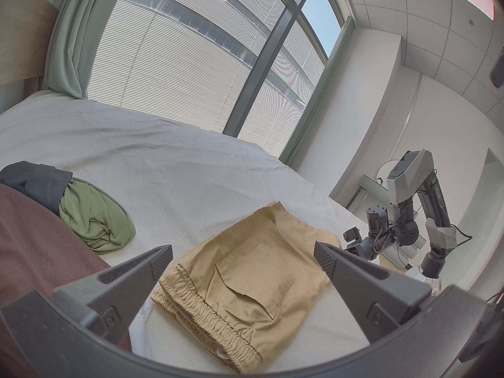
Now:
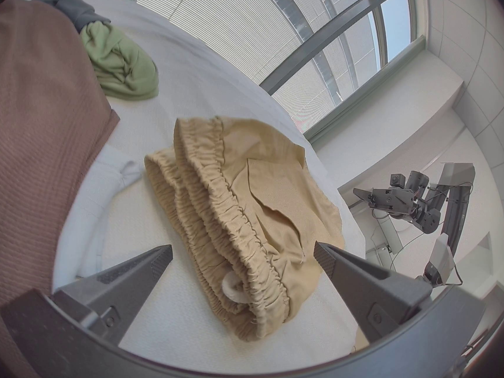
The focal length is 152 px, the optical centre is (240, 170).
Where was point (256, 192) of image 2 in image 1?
[230, 283]
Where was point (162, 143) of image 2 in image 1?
hidden
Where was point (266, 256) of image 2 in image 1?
[237, 333]
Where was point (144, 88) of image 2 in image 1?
[125, 238]
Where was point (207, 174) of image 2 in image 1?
[187, 304]
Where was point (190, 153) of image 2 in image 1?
[173, 297]
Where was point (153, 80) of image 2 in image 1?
[128, 226]
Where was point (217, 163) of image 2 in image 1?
[191, 291]
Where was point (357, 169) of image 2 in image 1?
[342, 164]
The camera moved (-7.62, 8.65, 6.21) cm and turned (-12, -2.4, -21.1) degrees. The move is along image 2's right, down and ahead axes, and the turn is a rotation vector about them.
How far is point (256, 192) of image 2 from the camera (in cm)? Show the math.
In image 1: (230, 283)
Lens distortion: too large to triangulate
Depth by eye ≈ 15.9 cm
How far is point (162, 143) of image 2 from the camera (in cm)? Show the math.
In image 1: hidden, so can't triangulate
Depth by eye ≈ 13.7 cm
